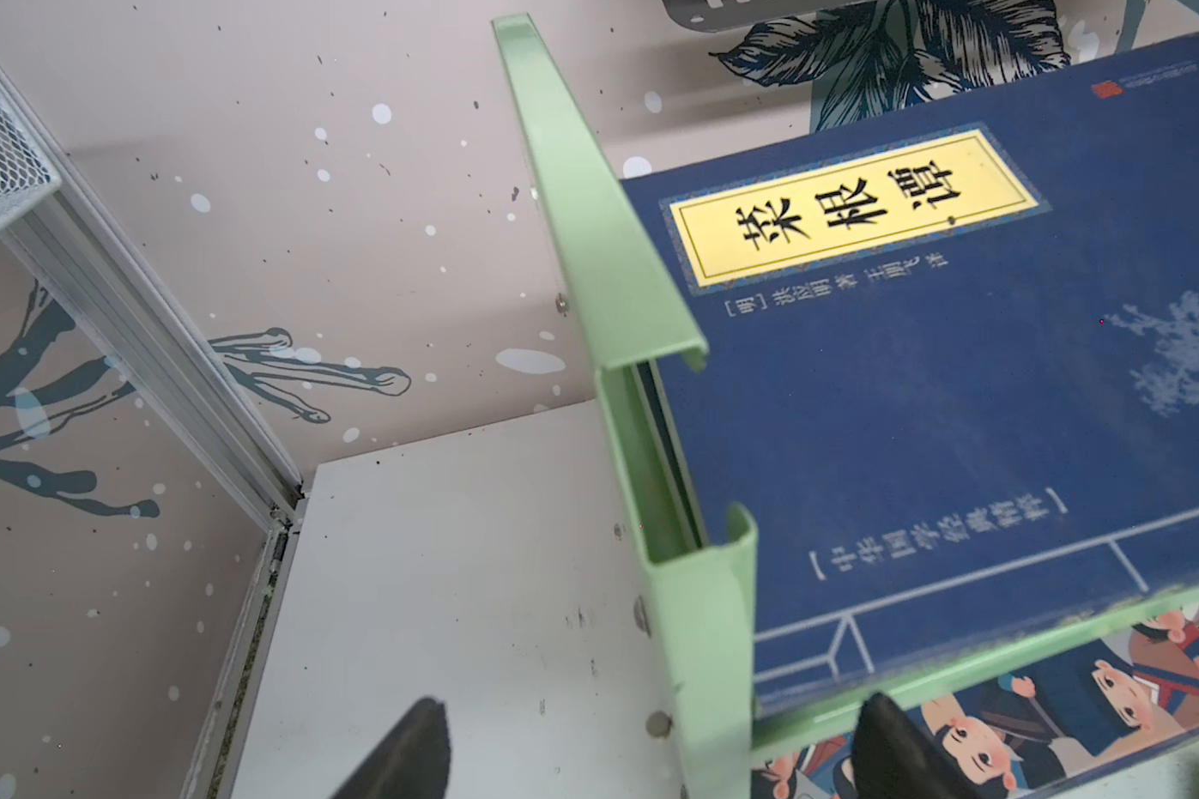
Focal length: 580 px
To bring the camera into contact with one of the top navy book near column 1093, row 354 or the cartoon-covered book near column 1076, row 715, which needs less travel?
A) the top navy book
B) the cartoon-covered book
A
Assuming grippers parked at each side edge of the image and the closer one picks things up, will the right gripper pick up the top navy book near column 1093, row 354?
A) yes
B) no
A
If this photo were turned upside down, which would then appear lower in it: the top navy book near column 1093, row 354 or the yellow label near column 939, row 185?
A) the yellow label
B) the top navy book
A
